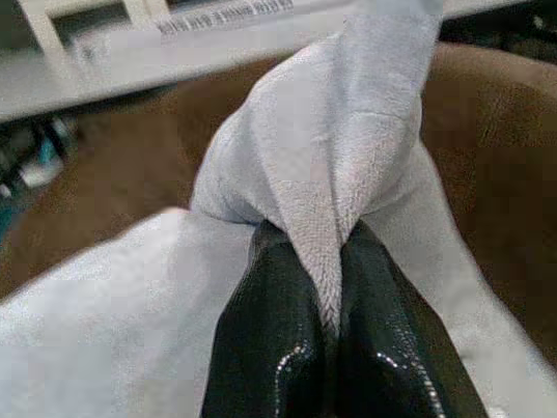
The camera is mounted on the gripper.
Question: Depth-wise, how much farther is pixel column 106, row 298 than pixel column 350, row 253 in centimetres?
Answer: by 5.7 cm

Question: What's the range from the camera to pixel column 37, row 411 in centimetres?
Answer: 11.7 cm.

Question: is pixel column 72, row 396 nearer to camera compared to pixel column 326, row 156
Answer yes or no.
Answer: No

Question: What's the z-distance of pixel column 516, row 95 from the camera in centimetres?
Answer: I'd estimate 50.1 cm.

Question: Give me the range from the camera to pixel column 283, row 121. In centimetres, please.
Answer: Pixel column 283, row 121 sits about 9.0 cm away.

